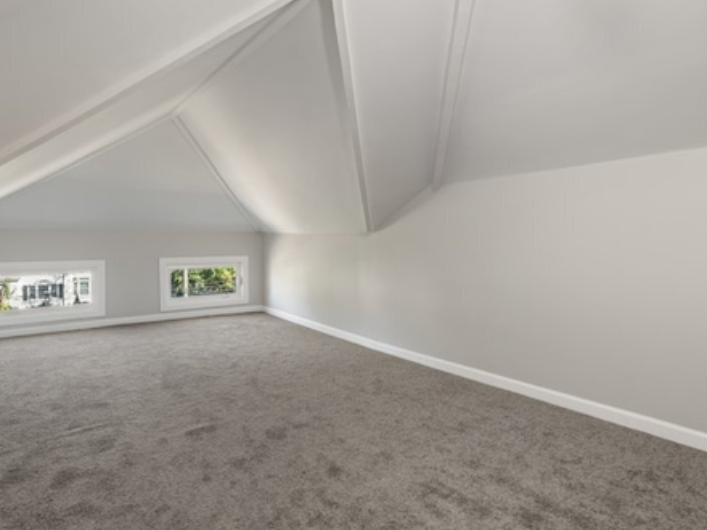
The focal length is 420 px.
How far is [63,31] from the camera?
1364 millimetres

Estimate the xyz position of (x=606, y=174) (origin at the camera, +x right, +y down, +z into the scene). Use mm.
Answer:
(1490, -550, 2663)

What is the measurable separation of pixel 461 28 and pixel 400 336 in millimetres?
2688

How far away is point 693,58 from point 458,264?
75.5 inches

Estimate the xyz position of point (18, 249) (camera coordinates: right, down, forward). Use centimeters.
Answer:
(-389, -18, 455)

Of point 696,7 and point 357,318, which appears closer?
point 696,7

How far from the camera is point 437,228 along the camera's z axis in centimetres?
366

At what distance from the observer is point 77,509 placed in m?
1.70

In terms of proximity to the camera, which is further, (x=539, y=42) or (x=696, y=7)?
(x=539, y=42)

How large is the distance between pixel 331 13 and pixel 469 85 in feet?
3.28

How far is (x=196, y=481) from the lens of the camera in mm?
1947

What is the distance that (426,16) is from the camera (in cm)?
214

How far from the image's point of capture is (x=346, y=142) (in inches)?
115

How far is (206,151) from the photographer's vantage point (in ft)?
13.7

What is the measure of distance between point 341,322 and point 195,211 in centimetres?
231

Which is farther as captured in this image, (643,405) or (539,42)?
(643,405)

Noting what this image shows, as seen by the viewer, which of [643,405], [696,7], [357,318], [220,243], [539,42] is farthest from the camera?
[220,243]

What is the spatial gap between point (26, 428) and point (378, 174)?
286cm

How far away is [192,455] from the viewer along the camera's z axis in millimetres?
2171

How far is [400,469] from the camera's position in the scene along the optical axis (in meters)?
2.12

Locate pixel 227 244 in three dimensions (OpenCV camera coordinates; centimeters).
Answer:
(-190, -31, 613)

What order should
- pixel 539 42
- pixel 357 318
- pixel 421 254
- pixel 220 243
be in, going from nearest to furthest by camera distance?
pixel 539 42 < pixel 421 254 < pixel 357 318 < pixel 220 243

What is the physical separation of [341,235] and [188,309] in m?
2.68
